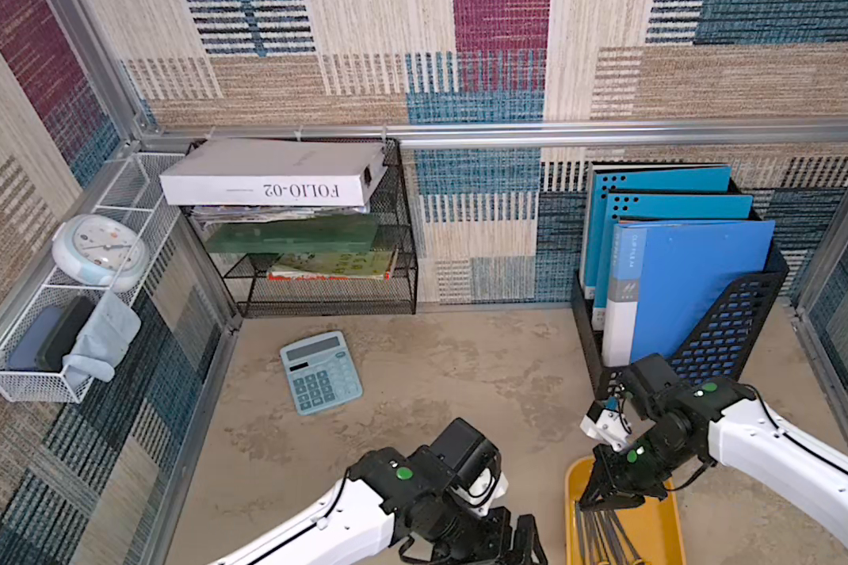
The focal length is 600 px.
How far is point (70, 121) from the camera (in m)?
0.82
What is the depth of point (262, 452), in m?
1.02
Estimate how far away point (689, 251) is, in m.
0.93
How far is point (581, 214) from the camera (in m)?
1.10
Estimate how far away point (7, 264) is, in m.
0.71
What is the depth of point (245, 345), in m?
1.19
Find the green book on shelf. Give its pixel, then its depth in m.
(337, 234), 1.056 m
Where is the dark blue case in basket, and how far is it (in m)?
(51, 331), 0.665 m
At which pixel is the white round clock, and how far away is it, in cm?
(101, 250), 76.3 cm
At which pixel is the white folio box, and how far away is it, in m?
(297, 169), 0.839 m
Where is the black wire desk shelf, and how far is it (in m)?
(306, 227), 1.021 m
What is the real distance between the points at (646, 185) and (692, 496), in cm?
51.8
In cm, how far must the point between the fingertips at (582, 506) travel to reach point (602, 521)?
13.2
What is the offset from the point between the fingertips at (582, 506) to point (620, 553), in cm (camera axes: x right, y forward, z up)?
6.9, 8.1, -8.9
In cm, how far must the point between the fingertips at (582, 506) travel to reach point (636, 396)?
18.9
